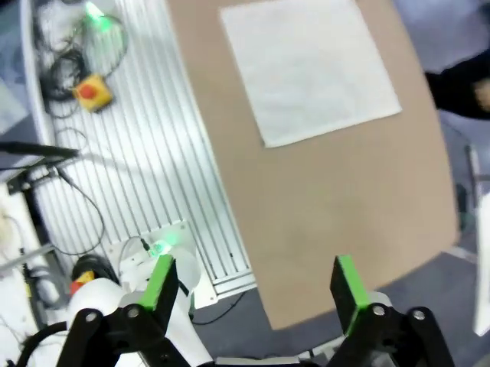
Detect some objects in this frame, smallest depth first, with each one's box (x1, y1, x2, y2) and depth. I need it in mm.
1. yellow emergency stop button: [74, 74, 113, 112], 561 mm
2. white cloth: [220, 0, 401, 148], 562 mm

